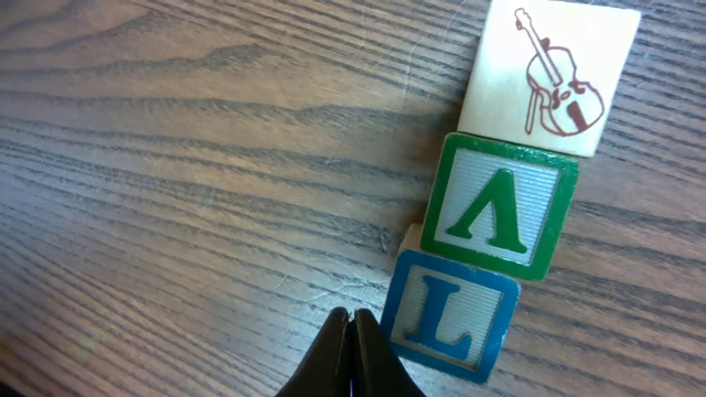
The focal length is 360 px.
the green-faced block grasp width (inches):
1.1
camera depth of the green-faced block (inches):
3.2
